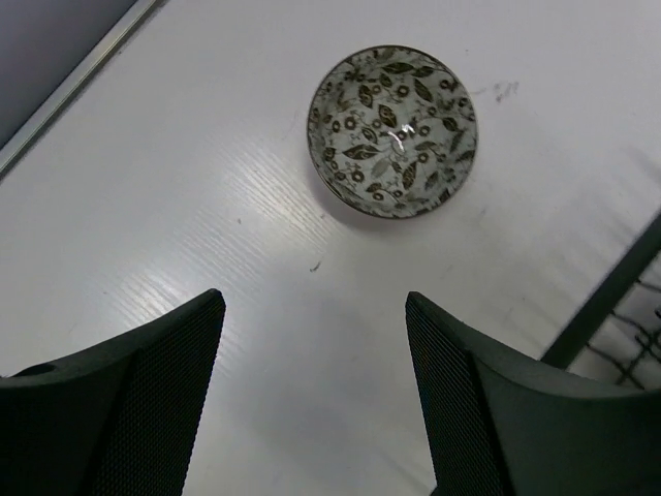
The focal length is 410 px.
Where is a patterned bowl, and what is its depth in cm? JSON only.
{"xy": [394, 126], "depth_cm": 31.8}
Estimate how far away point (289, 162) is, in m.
0.320
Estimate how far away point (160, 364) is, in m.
0.096
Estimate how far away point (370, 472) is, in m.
0.325
